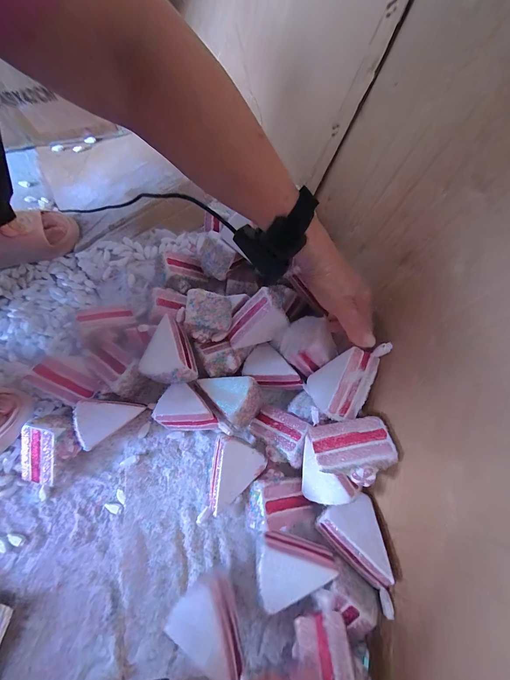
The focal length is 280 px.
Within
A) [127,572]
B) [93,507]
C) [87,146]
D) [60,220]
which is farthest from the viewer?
[87,146]

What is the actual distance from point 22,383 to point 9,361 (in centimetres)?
5.8

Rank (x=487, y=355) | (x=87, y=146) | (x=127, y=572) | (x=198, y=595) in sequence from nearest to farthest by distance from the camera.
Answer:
(x=487, y=355)
(x=198, y=595)
(x=127, y=572)
(x=87, y=146)

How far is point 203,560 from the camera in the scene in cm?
36.2

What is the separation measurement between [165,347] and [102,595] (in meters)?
0.33

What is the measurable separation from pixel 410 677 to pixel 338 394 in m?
0.27

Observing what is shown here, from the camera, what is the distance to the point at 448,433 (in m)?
0.26

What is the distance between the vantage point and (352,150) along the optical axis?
383mm

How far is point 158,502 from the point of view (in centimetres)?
38.8

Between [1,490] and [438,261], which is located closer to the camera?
[438,261]

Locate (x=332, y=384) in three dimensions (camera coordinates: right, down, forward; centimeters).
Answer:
(9.5, 5.4, 33.9)

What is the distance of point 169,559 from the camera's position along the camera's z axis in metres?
0.36

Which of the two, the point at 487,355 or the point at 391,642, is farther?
the point at 391,642

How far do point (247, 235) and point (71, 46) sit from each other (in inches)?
7.62

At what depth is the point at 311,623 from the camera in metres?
0.29

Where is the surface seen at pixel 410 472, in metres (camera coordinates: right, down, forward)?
(0.173, 0.148, 0.309)

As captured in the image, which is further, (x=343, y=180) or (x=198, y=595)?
(x=343, y=180)

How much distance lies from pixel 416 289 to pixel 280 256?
0.15 meters

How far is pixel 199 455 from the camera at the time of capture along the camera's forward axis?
41.5 cm

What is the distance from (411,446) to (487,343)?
0.14 meters

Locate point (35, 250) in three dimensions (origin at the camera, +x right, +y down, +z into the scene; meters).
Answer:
(-0.439, -0.178, 0.551)

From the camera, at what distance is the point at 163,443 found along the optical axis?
1.386 feet

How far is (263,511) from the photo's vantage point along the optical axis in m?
0.33
